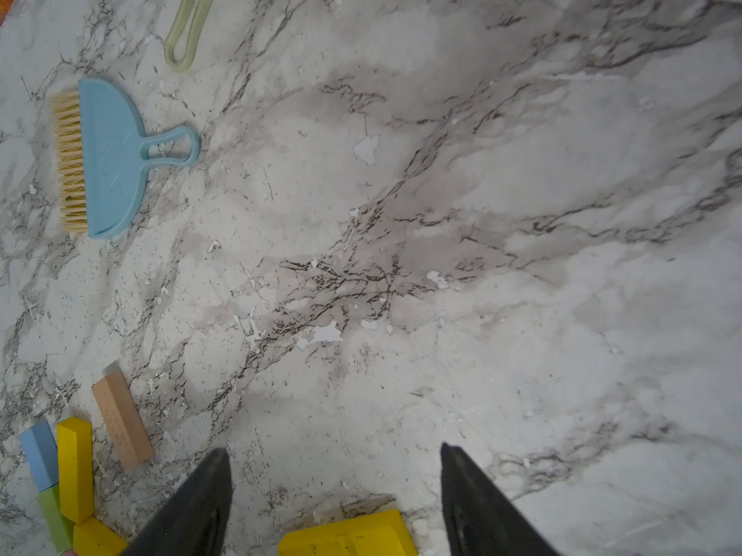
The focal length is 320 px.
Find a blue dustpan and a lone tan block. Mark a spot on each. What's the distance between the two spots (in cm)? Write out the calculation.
Blue dustpan: pixel (112, 155), depth ~ 26.1 cm
Lone tan block: pixel (123, 420), depth ~ 27.3 cm
Offset in the image plane ~ 20.5 cm
Depth offset = 27.3 - 26.1 = 1.2 cm
Straight-line distance = sqrt(offset in the image plane**2 + depth offset**2) = sqrt(20.5**2 + 1.2**2) = 20.5 cm
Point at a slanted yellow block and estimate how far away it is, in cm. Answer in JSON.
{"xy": [72, 469], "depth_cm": 30.6}
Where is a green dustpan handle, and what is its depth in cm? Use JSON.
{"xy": [184, 39], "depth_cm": 23.0}
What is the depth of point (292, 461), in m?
0.23
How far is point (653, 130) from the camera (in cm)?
13.9
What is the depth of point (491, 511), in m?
0.07
